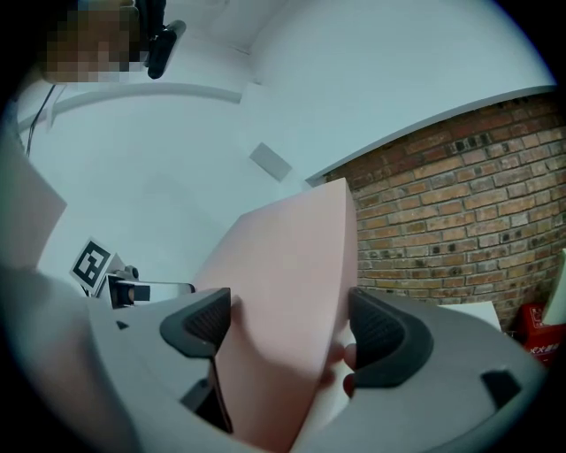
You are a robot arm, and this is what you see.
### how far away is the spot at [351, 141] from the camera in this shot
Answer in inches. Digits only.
19.2

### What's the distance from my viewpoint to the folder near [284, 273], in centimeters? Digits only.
9.0

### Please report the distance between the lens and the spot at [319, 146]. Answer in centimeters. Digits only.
60.3

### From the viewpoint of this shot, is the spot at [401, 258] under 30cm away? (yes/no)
No.

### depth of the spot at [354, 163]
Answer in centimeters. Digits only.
64.0

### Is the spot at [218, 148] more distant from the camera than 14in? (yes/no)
Yes.

